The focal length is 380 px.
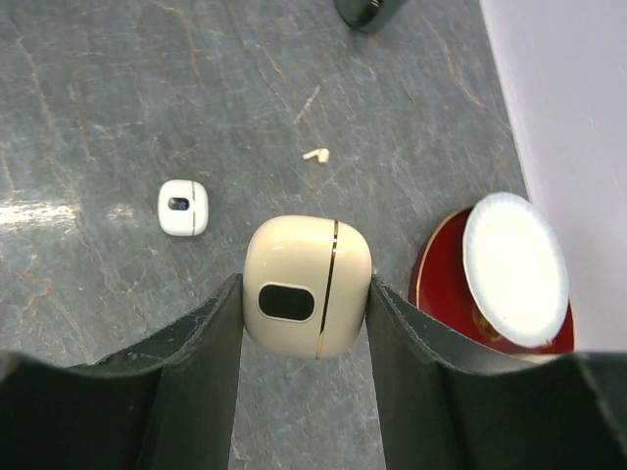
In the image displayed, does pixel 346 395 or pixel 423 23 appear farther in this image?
pixel 423 23

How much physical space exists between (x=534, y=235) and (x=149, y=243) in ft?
1.679

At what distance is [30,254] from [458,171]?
524 mm

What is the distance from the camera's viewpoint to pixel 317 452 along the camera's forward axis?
382 mm

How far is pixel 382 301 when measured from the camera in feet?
0.402

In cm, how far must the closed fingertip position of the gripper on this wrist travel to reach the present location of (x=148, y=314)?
24.5

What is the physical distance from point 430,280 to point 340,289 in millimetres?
389

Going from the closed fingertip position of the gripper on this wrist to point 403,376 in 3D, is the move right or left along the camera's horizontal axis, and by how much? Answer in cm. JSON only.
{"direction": "right", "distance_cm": 2.5}

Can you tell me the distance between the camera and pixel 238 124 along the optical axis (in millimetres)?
420

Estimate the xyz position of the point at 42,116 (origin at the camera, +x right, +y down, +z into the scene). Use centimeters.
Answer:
(-23.9, -10.6, 33.6)

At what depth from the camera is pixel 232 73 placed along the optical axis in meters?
0.430

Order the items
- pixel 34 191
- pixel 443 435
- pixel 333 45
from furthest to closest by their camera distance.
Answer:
pixel 333 45 > pixel 34 191 > pixel 443 435

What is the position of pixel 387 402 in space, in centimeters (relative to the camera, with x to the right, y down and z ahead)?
(2.3, 5.1, 11.7)

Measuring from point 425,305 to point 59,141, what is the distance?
0.427 metres

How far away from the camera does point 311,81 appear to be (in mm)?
476

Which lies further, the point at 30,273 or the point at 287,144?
the point at 287,144

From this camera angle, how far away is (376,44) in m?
0.543

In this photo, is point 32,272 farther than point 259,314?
Yes

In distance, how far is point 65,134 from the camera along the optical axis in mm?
341

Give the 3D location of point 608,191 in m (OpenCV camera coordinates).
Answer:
(0.435, -0.065, 0.554)

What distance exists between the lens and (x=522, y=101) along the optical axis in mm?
655

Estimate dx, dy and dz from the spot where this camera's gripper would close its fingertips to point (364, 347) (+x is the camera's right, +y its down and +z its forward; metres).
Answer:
(0.062, 0.105, 0.282)

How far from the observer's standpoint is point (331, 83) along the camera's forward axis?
0.491 m

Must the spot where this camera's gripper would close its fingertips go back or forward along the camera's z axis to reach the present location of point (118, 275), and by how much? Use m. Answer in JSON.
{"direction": "forward", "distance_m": 0.187}

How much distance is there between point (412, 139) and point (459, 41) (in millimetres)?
239

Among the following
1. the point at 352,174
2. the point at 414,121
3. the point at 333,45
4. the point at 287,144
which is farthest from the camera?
the point at 414,121

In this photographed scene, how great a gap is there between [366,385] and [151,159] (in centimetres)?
32.7
